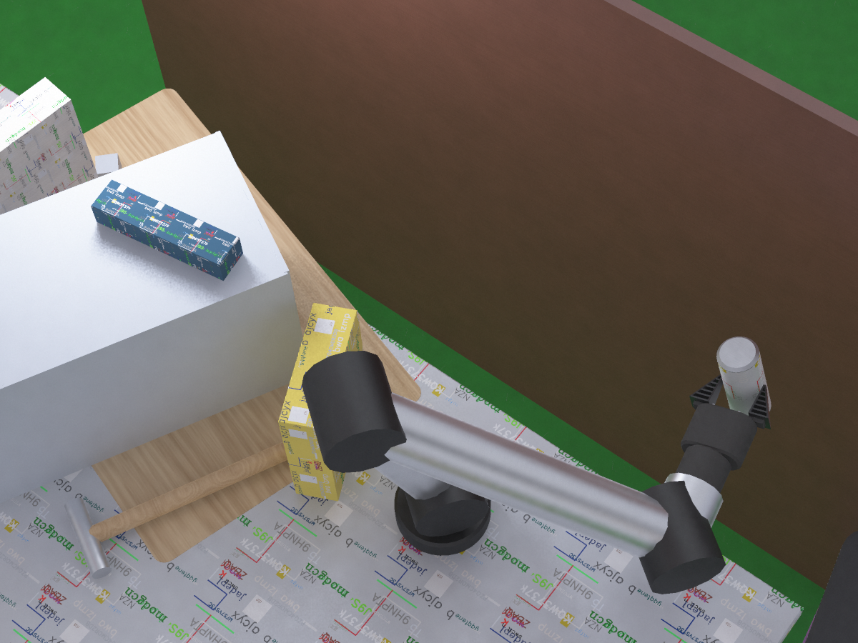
Could you figure out which of the hammer near column 159, row 506 and pixel column 786, row 476 is farther away? Answer: Of the hammer near column 159, row 506 and pixel column 786, row 476, the one with the larger depth is pixel column 786, row 476.
Could you figure out which of the can near column 741, row 372 and pixel column 101, row 168 is farther away? Answer: Of the can near column 741, row 372 and pixel column 101, row 168, the one with the larger depth is pixel column 101, row 168.
Could you figure out which of the box near column 167, row 229 and pixel column 327, row 33 is farther away? Answer: Of the box near column 167, row 229 and pixel column 327, row 33, the one with the larger depth is pixel column 327, row 33.
Quick one: depth of pixel column 432, row 386? Report lengths in m. Round it. Answer: Pixel column 432, row 386 appears at a camera distance of 2.3 m.
